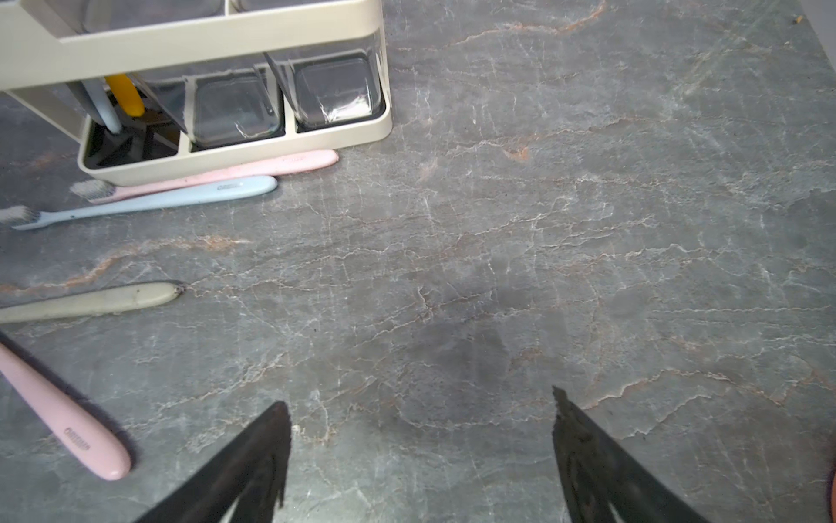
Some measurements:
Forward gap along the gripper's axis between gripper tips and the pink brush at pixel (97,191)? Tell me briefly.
The pink brush at pixel (97,191): 142 millimeters.
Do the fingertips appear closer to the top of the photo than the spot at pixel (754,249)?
No.
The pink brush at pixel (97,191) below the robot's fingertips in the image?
No.
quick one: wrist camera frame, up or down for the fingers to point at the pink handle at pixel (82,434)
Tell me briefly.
I'd say down.
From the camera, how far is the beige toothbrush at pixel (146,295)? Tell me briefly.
It's roughly 189 millimeters from the lens.
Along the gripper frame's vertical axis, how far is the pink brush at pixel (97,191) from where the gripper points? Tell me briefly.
Approximately 32 millimeters up.
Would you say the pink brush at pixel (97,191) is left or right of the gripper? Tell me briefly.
My answer: left.
